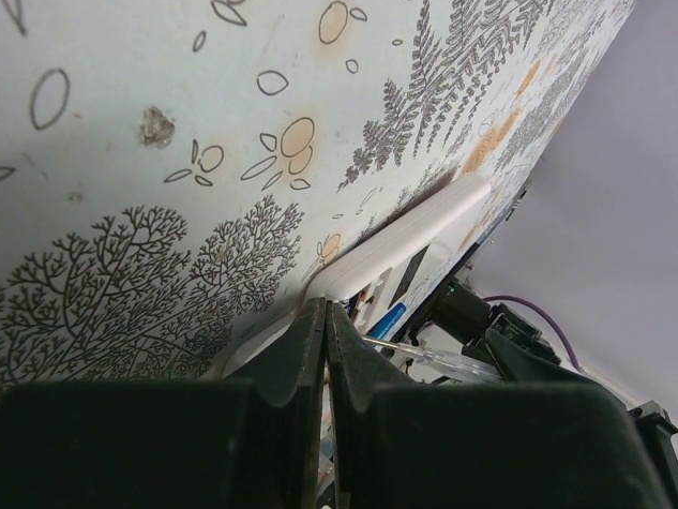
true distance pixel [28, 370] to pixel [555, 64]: 33.7 cm
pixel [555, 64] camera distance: 29.2 cm
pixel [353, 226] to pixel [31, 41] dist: 12.0 cm
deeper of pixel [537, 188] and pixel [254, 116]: Pixel [537, 188]
